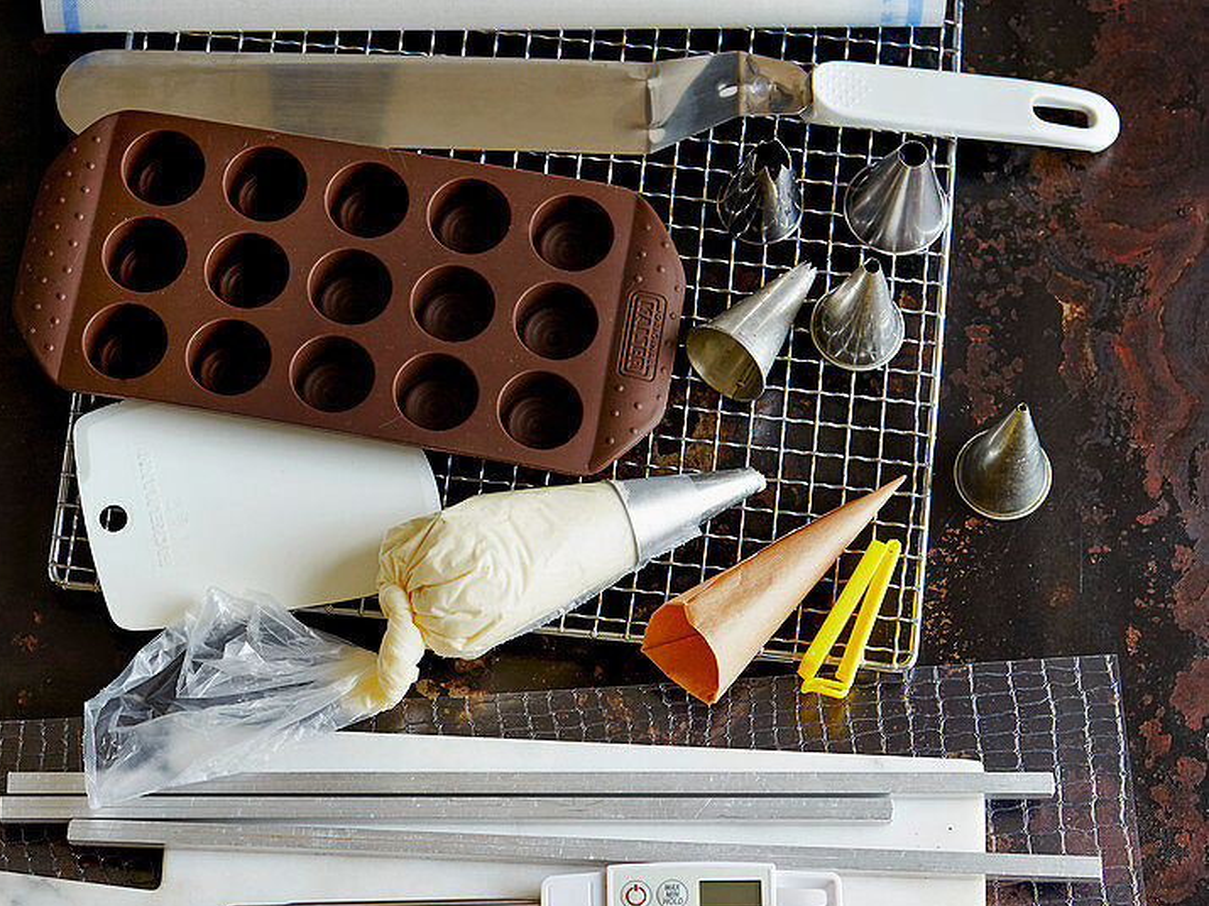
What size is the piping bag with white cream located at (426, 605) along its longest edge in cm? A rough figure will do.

Maybe 23 cm.

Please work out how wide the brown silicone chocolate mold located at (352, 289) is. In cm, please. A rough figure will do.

It's about 9 cm across.

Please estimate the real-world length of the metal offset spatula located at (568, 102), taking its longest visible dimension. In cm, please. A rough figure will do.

35 cm.

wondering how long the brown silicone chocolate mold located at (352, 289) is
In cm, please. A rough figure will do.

Looks like 21 cm.

